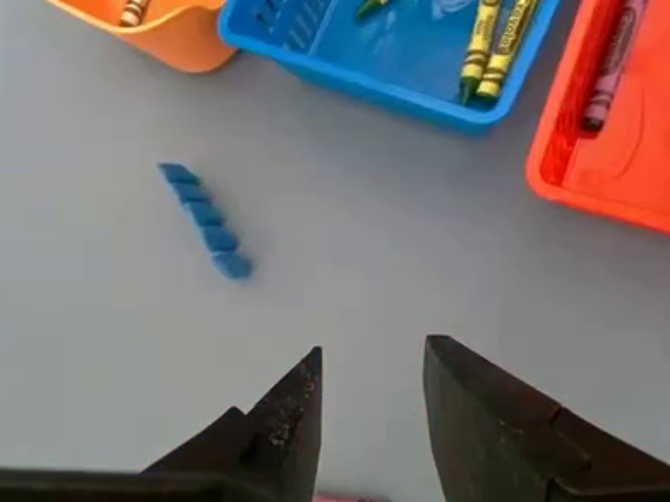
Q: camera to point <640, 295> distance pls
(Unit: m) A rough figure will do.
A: The distance between the lens and point <640, 295> is 0.21 m.
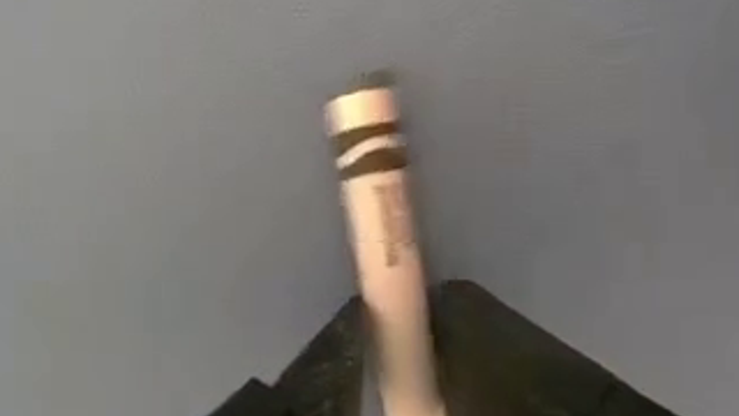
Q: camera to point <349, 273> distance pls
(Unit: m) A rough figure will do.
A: The distance between the lens and point <349, 273> is 0.11 m.
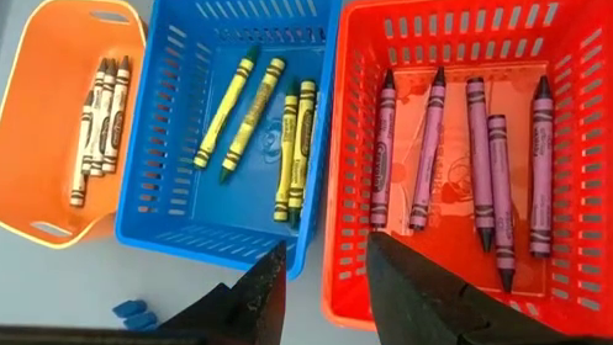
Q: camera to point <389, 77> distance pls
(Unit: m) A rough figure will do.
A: The distance between the lens and point <389, 77> is 0.23 m.
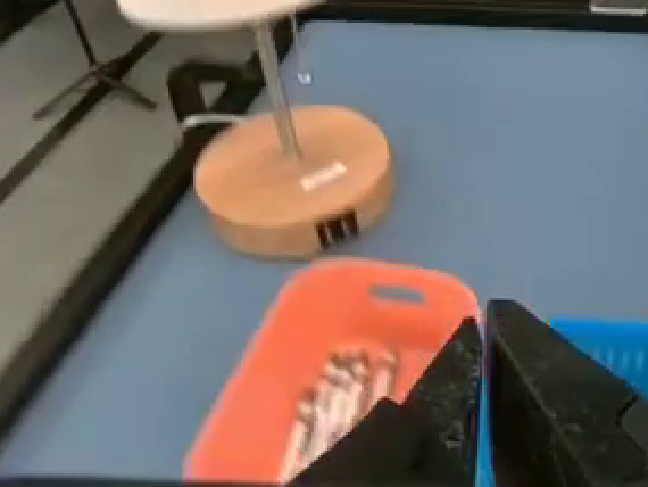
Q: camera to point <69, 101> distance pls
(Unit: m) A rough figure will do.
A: The distance between the lens and point <69, 101> is 2.41 m.
